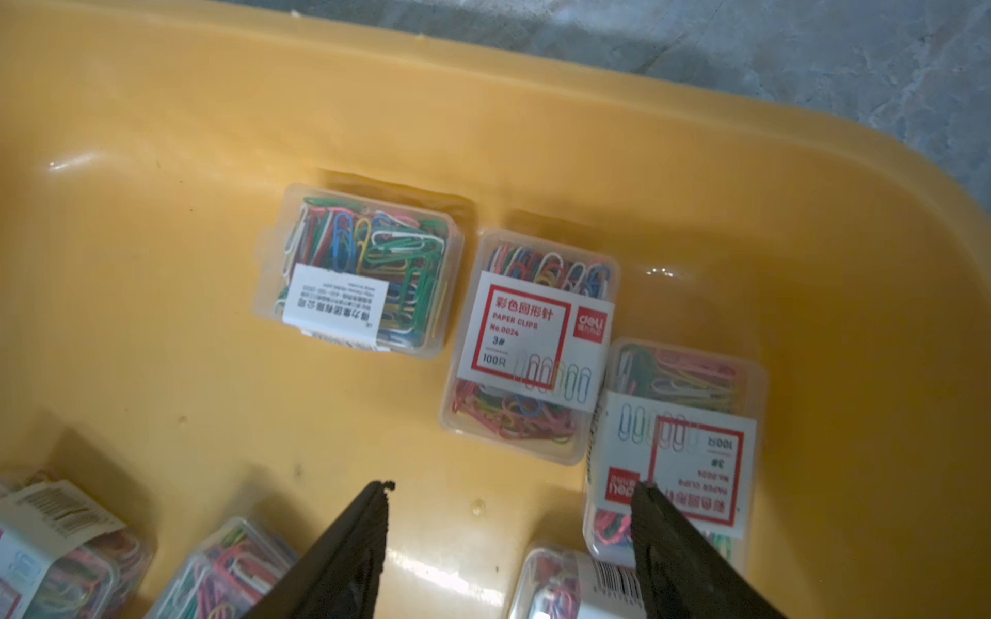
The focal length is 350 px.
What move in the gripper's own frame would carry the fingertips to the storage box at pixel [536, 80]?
right: 6 mm; up: 95 mm; forward: 28 mm
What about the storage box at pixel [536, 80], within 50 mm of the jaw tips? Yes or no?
no
